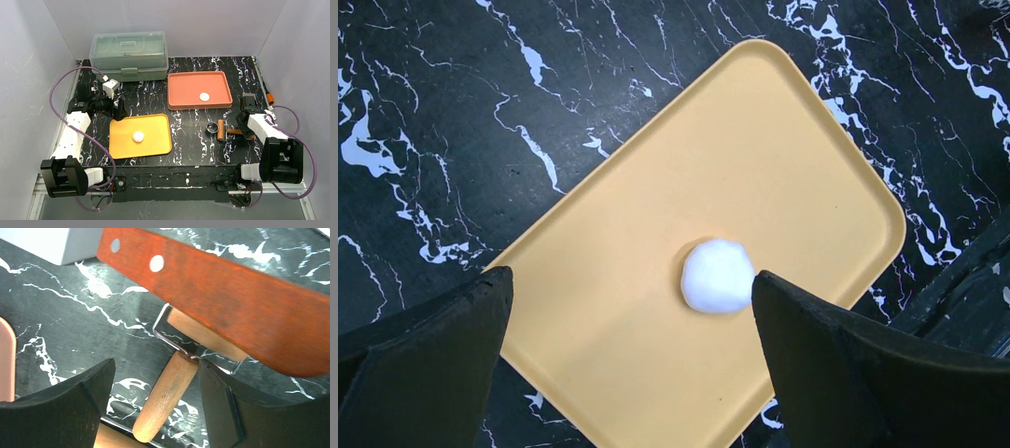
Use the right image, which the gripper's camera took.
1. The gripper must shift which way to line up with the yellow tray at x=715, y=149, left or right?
Right, that's it.
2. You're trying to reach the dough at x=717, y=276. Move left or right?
Right, as far as I can tell.
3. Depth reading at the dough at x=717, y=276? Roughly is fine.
It's roughly 29 cm from the lens.
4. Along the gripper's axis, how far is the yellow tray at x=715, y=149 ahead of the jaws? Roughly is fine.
16 cm from the fingertips.
